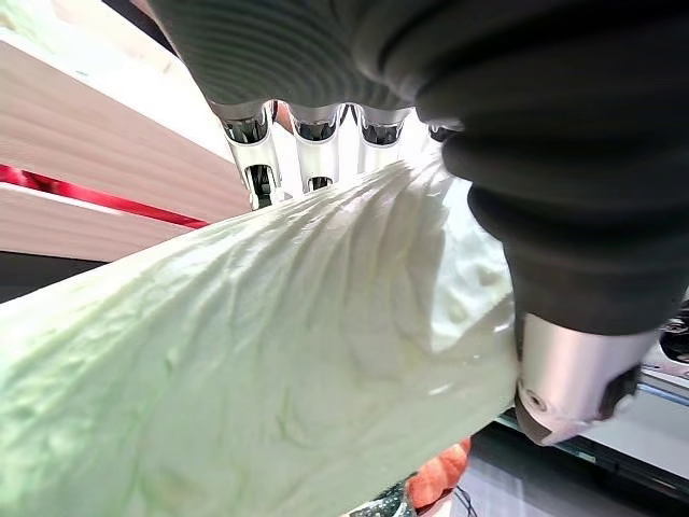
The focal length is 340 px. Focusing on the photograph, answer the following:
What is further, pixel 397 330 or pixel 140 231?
pixel 140 231

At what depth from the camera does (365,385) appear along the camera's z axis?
9.1 centimetres

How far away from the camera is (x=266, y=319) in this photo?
0.331ft

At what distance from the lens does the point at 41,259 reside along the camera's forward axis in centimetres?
27.3

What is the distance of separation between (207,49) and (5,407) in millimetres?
96

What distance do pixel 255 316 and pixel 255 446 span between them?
3.5 centimetres

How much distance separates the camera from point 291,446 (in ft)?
0.290

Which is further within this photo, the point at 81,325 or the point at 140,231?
the point at 140,231

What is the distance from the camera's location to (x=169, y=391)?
9.0 centimetres

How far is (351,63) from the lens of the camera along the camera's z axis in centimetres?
7.3

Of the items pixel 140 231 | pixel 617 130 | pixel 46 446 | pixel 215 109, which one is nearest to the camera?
pixel 617 130

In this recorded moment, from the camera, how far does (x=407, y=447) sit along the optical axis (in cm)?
9.2

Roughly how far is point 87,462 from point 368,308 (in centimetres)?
7.9

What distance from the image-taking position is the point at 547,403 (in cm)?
8.7

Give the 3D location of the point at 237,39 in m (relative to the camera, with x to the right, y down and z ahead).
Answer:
(-0.023, -0.048, 0.068)

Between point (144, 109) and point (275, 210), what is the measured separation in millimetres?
208

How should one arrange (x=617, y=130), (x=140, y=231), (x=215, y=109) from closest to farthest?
(x=617, y=130) < (x=215, y=109) < (x=140, y=231)

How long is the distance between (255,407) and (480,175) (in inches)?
3.09

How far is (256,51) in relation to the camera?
0.235 feet

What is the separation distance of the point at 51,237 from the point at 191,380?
266 mm

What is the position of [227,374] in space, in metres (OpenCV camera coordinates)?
(-0.035, 0.027, 0.094)

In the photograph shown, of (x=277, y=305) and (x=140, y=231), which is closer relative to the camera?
(x=277, y=305)

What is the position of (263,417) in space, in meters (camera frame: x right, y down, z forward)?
(-0.024, 0.037, 0.090)
